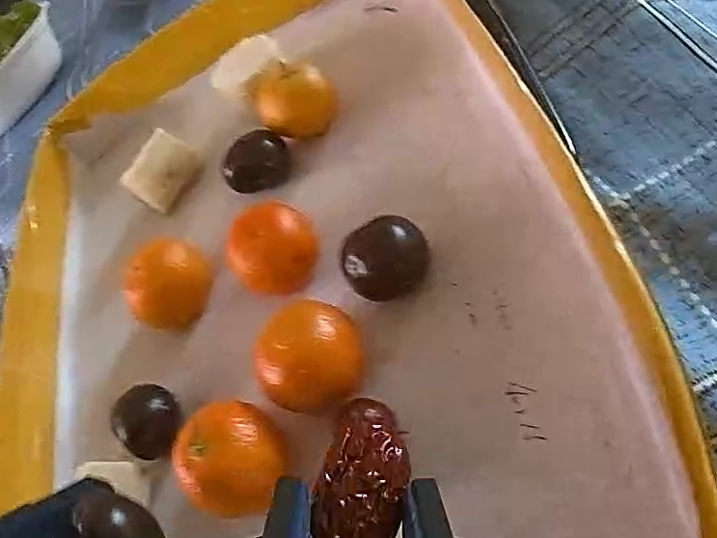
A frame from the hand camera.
What is the true 3D distance from the yellow-rimmed tray located at (531, 374) to the pale cut fruit chunk located at (166, 164) (cm)? Leave out the unit.
=> 18.7
To grasp the orange located at (311, 343), what opening width is needed (cm)? Leave out the unit.
=> 3.4
the orange located at (311, 343) or the pale cut fruit chunk located at (166, 164) nearer to camera
=> orange
